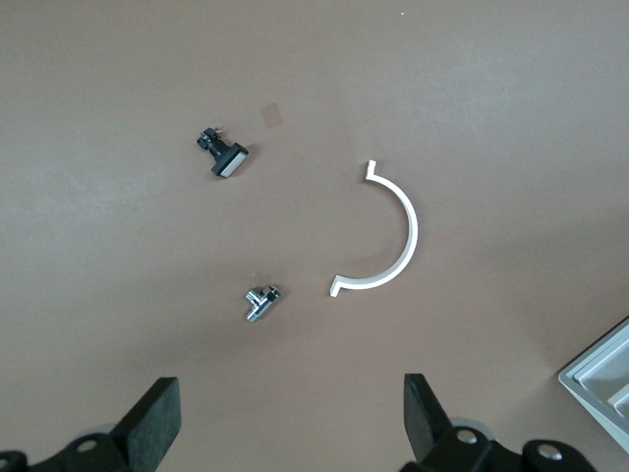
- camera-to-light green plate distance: light green plate not visible
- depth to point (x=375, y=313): 55.8 centimetres
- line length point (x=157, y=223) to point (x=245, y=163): 15.4 centimetres
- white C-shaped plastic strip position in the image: (x=412, y=232)
